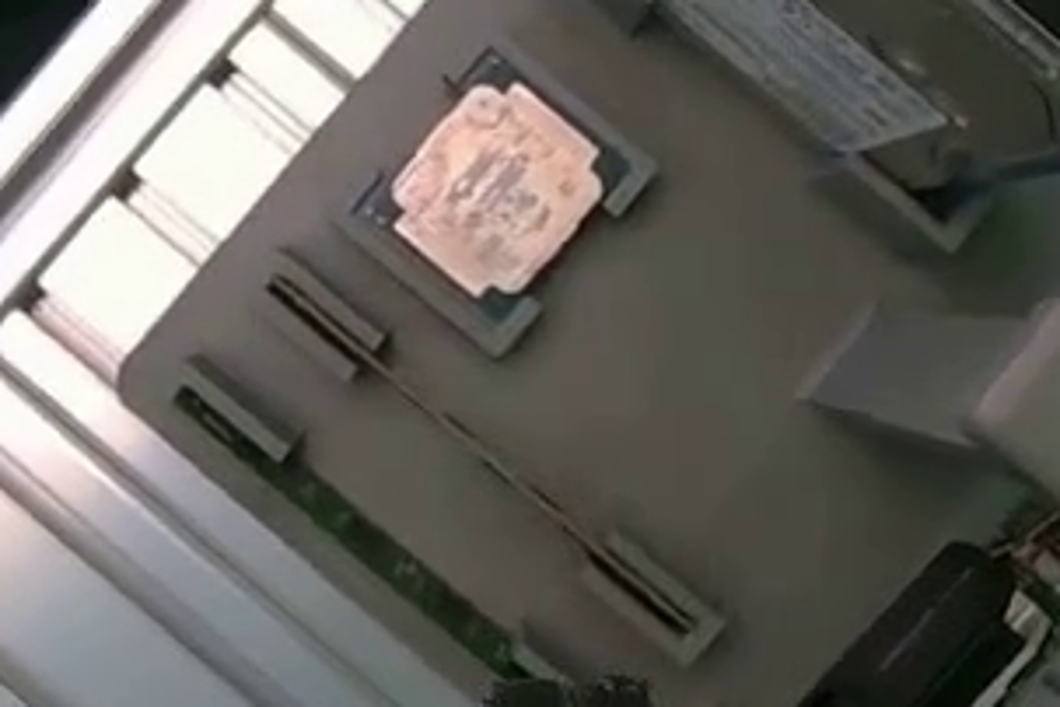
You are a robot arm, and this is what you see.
Suppose the expansion card at x=935, y=666 gets nudged to the right in the picture; would it end up more centred?
a) yes
b) no
Answer: b) no
If you numbered the ram and the expansion card at x=935, y=666 from right to left, which would get number 1: the expansion card at x=935, y=666 or the ram?
a) the expansion card
b) the ram
Answer: a) the expansion card
With y growing downward, would a filter keeping objects whose y is greater than the y of the expansion card at x=935, y=666 keep the ram?
a) no
b) yes
Answer: a) no
